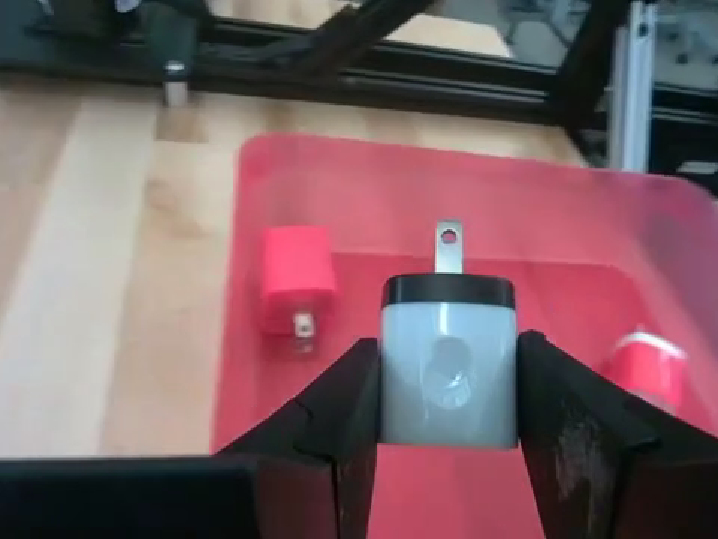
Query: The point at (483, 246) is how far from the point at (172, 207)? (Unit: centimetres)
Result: 18.0 cm
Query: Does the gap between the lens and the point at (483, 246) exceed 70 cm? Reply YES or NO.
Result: NO
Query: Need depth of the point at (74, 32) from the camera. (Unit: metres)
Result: 0.319 m
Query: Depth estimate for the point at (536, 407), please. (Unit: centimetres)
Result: 8.3 cm
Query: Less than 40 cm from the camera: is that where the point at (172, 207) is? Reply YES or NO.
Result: YES
